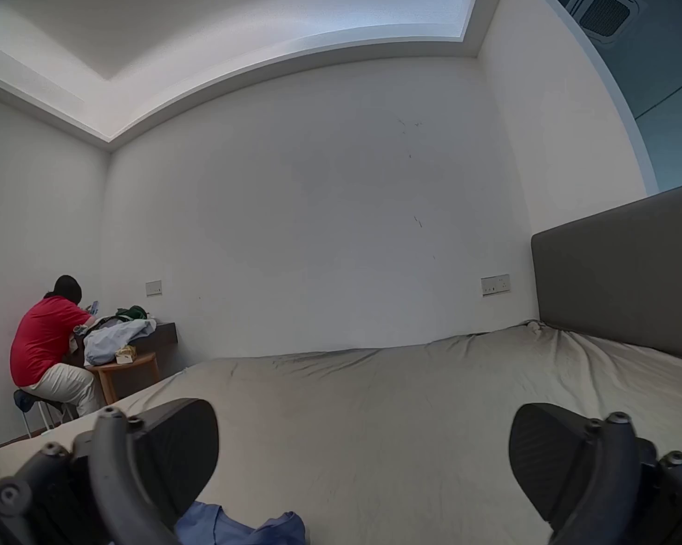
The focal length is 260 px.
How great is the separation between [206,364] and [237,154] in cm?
129.9

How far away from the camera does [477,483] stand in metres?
0.31

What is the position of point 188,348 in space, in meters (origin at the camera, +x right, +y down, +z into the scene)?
(-1.023, 0.501, 1.547)

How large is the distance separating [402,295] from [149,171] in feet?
6.87

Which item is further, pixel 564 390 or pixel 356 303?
pixel 356 303

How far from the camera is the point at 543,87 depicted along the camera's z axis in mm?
808

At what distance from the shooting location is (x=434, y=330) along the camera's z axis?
133.0 cm

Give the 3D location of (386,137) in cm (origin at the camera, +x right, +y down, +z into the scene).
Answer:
(25.3, -79.0, 140.1)

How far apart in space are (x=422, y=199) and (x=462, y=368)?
2.978ft

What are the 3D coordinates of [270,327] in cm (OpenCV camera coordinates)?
(-40.7, 31.2, 146.3)

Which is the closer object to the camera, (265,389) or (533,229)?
(265,389)

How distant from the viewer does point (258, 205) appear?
150.0 centimetres

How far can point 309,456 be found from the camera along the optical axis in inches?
19.38

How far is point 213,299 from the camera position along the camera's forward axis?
1.52 m

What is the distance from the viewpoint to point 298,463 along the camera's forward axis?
0.47m

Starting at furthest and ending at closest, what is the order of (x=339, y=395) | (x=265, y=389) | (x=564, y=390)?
1. (x=265, y=389)
2. (x=339, y=395)
3. (x=564, y=390)

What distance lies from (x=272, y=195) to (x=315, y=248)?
0.42 meters

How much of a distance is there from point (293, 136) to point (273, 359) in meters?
1.32

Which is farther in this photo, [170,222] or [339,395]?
[170,222]

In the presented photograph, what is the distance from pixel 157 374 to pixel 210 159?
1384 mm

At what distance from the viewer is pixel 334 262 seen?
4.659 feet

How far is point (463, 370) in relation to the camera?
838 millimetres

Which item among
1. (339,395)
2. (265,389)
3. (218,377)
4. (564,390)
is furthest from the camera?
(218,377)
